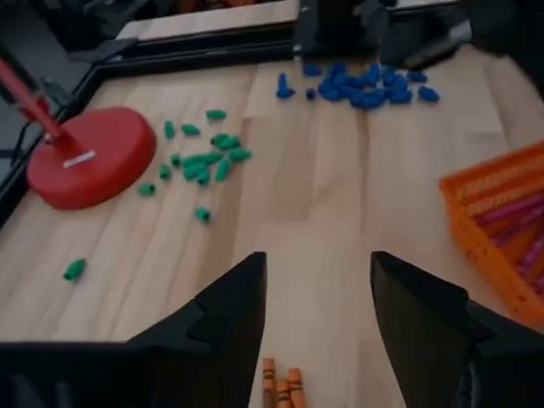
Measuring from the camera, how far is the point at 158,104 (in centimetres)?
50.2

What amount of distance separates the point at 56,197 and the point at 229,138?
0.19m

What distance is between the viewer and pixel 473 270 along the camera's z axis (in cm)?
27.2

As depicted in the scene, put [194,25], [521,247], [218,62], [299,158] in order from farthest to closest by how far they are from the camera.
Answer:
[194,25] → [218,62] → [299,158] → [521,247]

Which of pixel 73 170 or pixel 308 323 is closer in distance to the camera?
pixel 308 323

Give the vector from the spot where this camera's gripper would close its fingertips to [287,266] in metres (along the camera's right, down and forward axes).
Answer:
(-0.003, 0.033, 0.201)

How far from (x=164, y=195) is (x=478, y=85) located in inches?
14.29

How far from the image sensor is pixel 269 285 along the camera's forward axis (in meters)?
0.30

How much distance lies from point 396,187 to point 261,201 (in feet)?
0.42

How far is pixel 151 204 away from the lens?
0.39 meters

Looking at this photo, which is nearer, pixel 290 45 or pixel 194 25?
pixel 290 45

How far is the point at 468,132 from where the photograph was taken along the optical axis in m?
0.36

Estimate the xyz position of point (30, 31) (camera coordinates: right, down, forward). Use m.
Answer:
(-2.033, -1.455, 3.194)

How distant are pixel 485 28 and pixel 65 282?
38.3cm

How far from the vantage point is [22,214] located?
0.42m

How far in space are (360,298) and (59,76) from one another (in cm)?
291.2

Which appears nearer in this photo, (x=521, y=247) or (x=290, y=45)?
(x=521, y=247)

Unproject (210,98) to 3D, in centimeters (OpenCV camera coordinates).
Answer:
(-8.0, -13.9, 48.7)

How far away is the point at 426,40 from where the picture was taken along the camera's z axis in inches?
8.20

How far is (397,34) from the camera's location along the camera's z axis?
22.6 cm

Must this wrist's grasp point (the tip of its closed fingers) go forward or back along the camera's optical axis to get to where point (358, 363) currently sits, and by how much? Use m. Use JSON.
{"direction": "forward", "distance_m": 0.142}

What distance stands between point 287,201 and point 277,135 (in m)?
0.10

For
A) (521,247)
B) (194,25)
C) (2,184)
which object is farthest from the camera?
(194,25)

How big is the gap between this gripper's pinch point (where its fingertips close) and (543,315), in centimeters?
16.3

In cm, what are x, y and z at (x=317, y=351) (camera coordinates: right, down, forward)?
(3.3, 10.7, 26.1)

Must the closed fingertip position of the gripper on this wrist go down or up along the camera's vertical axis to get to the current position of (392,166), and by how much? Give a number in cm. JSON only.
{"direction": "up", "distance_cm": 5.7}

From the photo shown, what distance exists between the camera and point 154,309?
0.31 m
